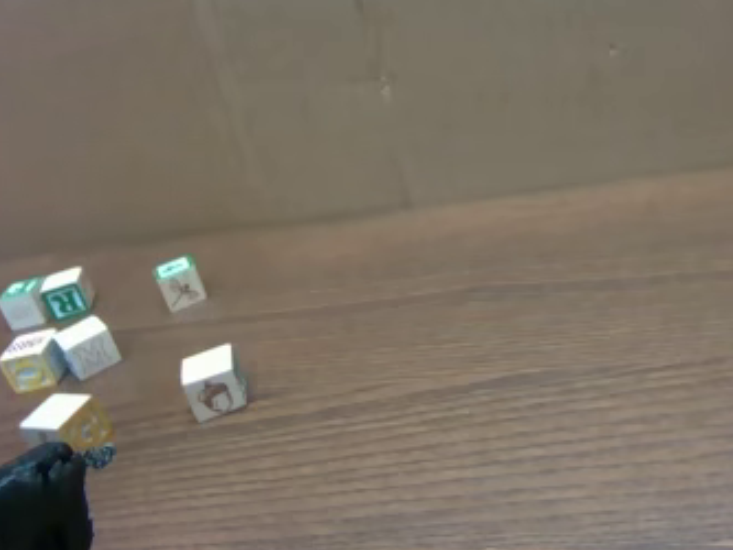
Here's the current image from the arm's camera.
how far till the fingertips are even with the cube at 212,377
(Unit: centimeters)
26.9 centimeters
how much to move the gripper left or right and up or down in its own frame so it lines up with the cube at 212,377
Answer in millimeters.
left: 148 millimeters; down: 183 millimeters
